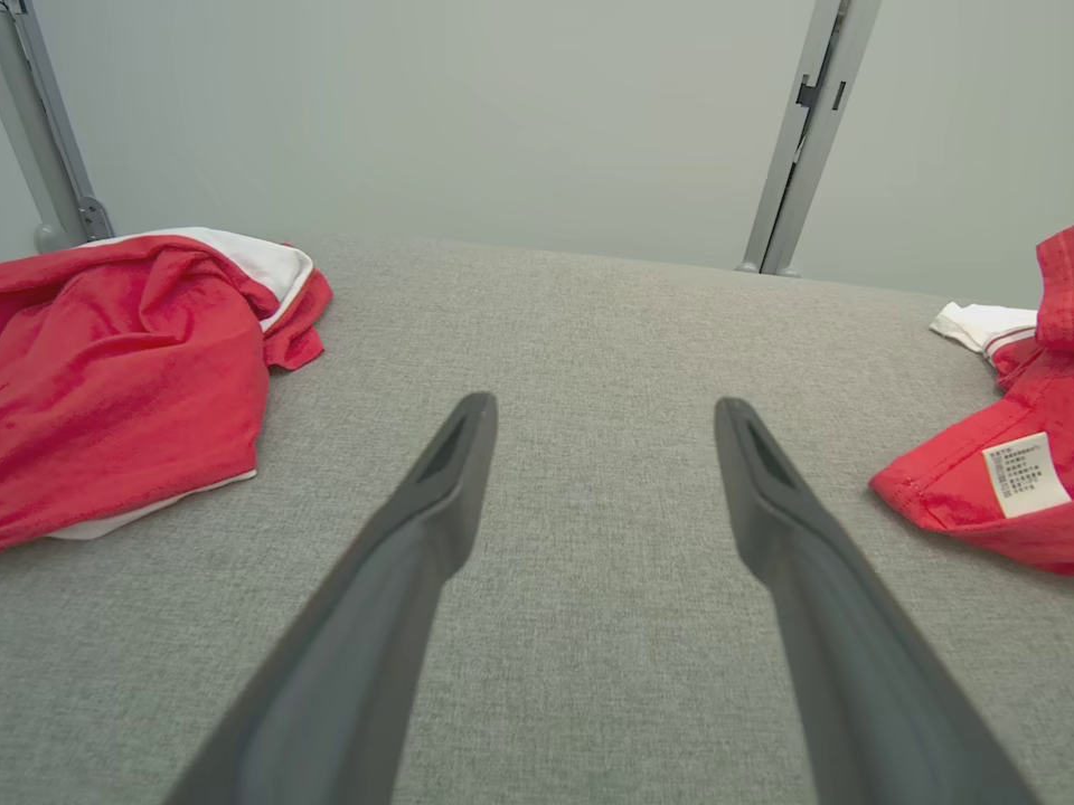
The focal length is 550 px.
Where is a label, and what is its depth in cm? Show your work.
Location: (1028, 488)
Opposite edges: (1013, 440), (1037, 510)
Size in the image = sqrt((1037 - 1013)^2 + (510 - 440)^2) = 74 px
Actual size: about 3.1 cm
Distance from the camera = focal length * actual size / size in the image = 550 * 3.1 / 74 = 23.0 cm
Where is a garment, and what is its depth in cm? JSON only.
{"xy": [88, 350], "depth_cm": 21.3}
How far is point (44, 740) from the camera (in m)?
0.148
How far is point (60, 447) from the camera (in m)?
0.191
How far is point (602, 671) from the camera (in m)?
0.182
